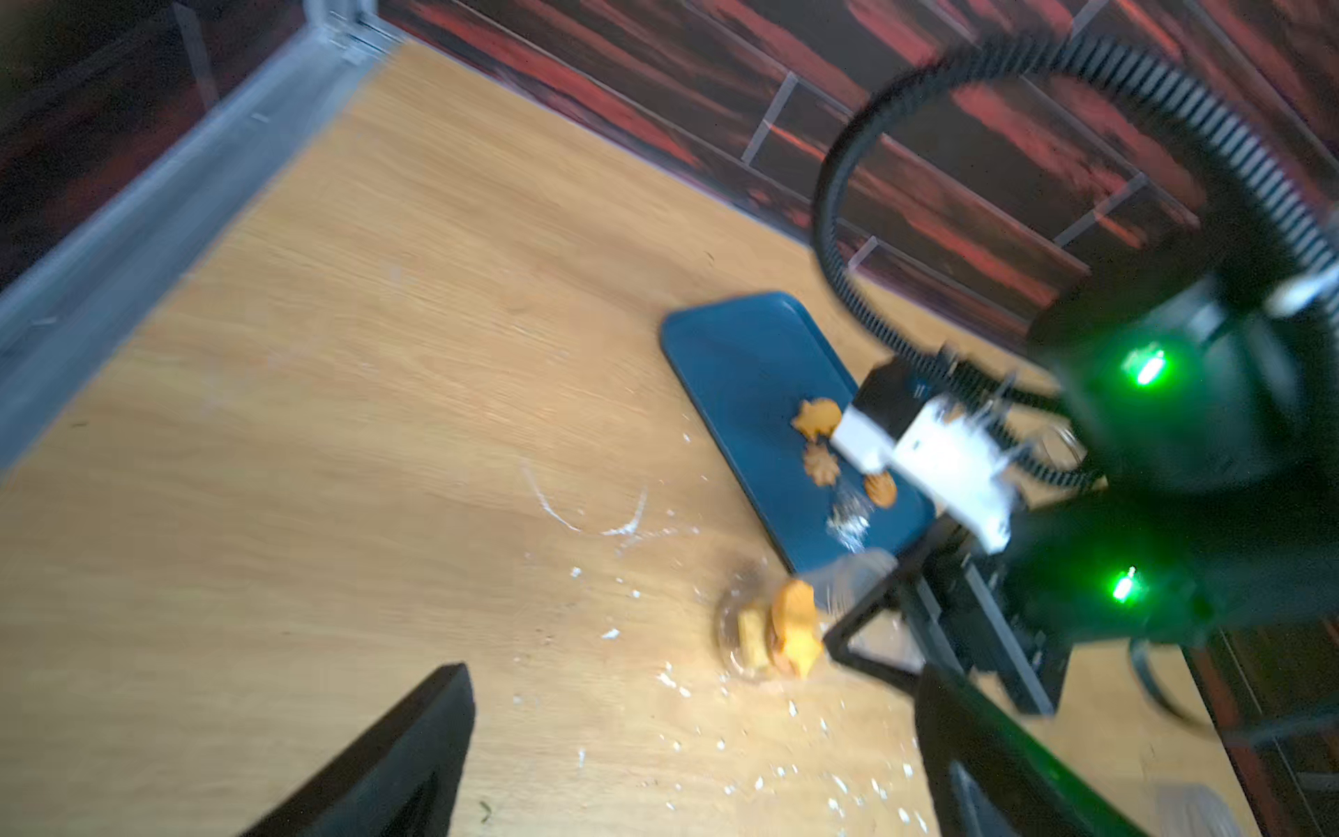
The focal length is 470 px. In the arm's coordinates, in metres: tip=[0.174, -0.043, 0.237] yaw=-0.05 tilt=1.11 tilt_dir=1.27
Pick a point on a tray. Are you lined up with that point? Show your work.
Tray: at (738, 363)
Going straight down, the gripper lands at: (505, 732)
Gap right in the picture ≈ 0.173 m
Gap up in the picture ≈ 0.310 m
Picture right, in the arm's axes = (cos(yaw), sin(yaw)) = (cos(-0.05), sin(-0.05)) = (0.999, -0.050)
Picture up, in the arm's axes = (-sin(yaw), cos(yaw)) = (0.050, 0.999)
Move = gap right · picture right + gap up · picture up = 0.173 · (0.999, -0.050) + 0.310 · (0.050, 0.999) = (0.188, 0.301) m
New position = tip + move = (0.174, -0.043) + (0.188, 0.301) = (0.362, 0.258) m
Distance to move = √(0.188² + 0.301²) = 0.355 m
Lined up (within 0.02 m)? 0.355 ≥ 0.02, so no
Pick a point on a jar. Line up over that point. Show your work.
Jar: at (768, 631)
Going straight down, the gripper lands at: (505, 732)
Gap right in the picture ≈ 0.150 m
Gap up in the picture ≈ 0.054 m
Picture right, in the arm's axes = (cos(yaw), sin(yaw)) = (cos(-0.05), sin(-0.05)) = (0.999, -0.050)
Picture up, in the arm's axes = (-sin(yaw), cos(yaw)) = (0.050, 0.999)
Move = gap right · picture right + gap up · picture up = 0.150 · (0.999, -0.050) + 0.054 · (0.050, 0.999) = (0.153, 0.046) m
New position = tip + move = (0.174, -0.043) + (0.153, 0.046) = (0.327, 0.003) m
Distance to move = √(0.153² + 0.046²) = 0.160 m
Already lined up (within 0.02 m)? 0.160 ≥ 0.02, so no
